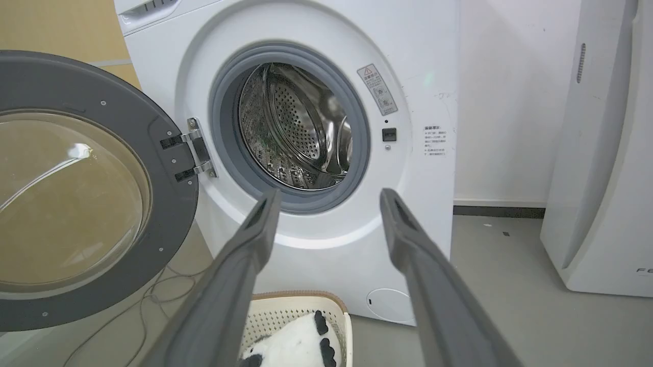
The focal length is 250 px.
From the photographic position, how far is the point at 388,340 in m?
0.58

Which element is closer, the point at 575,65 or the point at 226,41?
the point at 226,41

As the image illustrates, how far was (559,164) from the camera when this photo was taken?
0.62 m

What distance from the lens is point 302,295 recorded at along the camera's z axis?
1.816 ft

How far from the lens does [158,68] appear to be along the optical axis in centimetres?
48.6

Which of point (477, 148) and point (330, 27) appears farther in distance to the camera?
point (477, 148)

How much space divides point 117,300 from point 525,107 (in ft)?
3.71

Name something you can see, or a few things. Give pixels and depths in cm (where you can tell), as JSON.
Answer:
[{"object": "plain white wall", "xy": [500, 102], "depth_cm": 73.8}, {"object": "dark skirting strip", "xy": [498, 210], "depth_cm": 88.1}, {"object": "tan wall panel", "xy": [55, 31]}]

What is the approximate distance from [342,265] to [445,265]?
501 millimetres

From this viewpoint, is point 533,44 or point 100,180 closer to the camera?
point 100,180

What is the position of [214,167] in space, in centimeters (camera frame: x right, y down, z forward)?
(-25.3, -2.9, 57.1)

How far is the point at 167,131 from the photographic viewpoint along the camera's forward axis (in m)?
0.49

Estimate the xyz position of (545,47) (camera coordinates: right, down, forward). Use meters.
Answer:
(0.593, -0.358, 0.647)

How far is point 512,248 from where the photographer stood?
2.508 feet

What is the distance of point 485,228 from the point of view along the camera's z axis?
2.845 feet

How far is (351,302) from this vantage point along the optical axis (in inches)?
23.45

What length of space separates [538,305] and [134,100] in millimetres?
985

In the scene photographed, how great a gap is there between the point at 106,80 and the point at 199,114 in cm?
15.8
